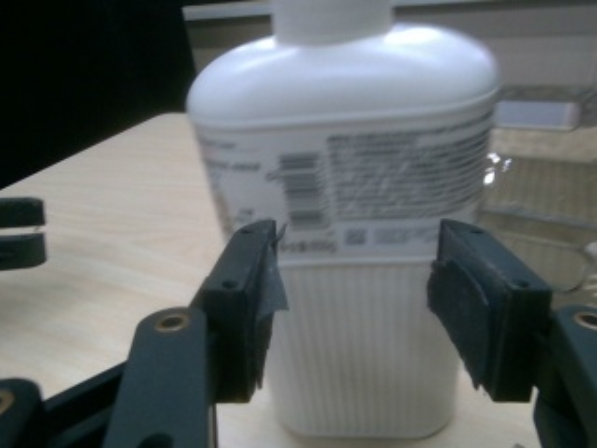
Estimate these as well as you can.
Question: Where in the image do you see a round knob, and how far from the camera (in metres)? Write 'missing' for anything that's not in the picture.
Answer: missing

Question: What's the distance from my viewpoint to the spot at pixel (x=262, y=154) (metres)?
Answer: About 0.127 m from the camera.

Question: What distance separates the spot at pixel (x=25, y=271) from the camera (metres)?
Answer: Around 0.379 m.

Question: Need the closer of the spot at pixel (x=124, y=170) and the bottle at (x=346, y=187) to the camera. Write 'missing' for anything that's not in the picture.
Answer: Pretty sure it's the bottle at (x=346, y=187).

